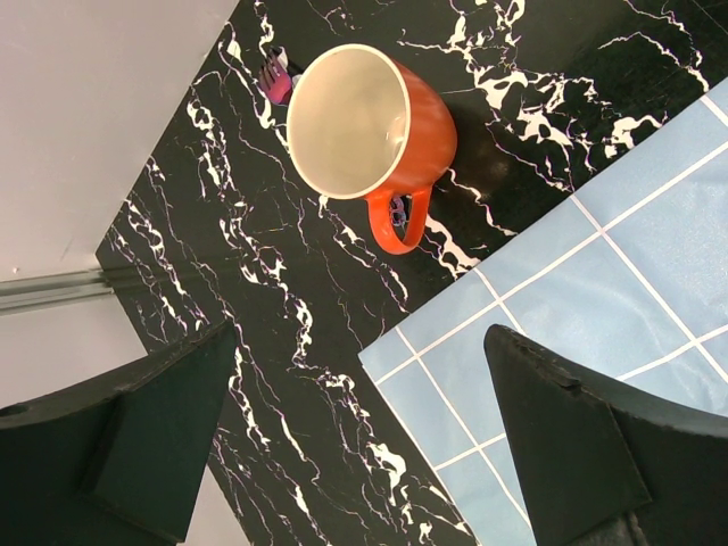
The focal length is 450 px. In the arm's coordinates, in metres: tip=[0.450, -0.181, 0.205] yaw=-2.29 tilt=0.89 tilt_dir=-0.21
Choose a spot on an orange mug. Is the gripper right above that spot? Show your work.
Orange mug: pixel (372, 135)
Going straight down, the gripper lands at: (500, 279)
Offset right in the picture ≈ -0.092 m
Offset up in the picture ≈ 0.102 m
Picture right, in the arm's axes = (cos(yaw), sin(yaw)) = (cos(-2.29), sin(-2.29)) = (-0.659, -0.752)
Picture up, in the arm's axes = (-sin(yaw), cos(yaw)) = (0.752, -0.659)
Move = offset right × picture right + offset up × picture up = -0.092 × (-0.659, -0.752) + 0.102 × (0.752, -0.659) = (0.137, 0.002) m
New position = tip + move = (0.450, -0.181) + (0.137, 0.002) = (0.587, -0.179) m
Distance to move = √(0.137² + 0.002²) = 0.137 m
Lined up (within 0.02 m)? 0.137 ≥ 0.02, so no
